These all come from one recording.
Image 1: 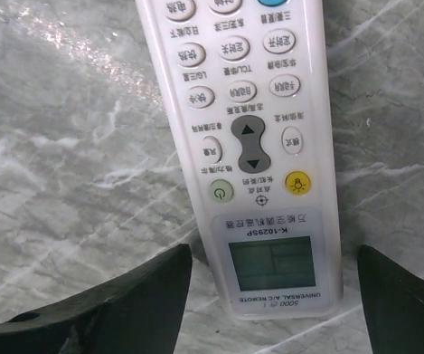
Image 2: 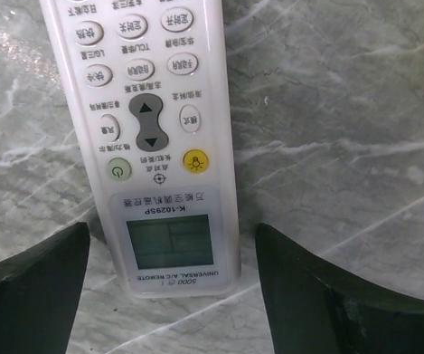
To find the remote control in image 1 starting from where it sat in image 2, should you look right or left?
Right.
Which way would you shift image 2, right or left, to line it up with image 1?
Right.
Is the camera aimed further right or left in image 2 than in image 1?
Right.
